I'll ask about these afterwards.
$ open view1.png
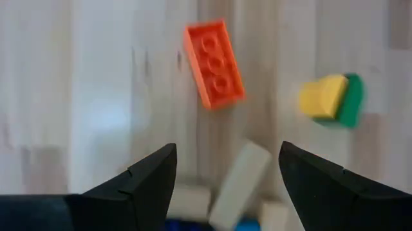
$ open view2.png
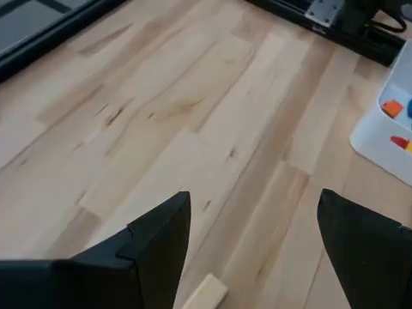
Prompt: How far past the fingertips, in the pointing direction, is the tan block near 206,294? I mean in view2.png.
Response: Approx. 11.4 cm.

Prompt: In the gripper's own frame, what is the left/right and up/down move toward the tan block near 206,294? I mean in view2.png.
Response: 3.1 cm left and 16.5 cm down, roughly.

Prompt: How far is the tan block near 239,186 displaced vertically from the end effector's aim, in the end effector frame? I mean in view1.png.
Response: The tan block near 239,186 is 6.2 cm down.

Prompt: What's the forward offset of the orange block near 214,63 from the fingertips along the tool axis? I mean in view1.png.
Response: I'd say 7.5 cm.

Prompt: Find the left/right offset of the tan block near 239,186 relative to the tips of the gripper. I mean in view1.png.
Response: It comes to 1.7 cm right.

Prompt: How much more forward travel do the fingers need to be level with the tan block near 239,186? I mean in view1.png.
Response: About 5.1 cm along the axis.

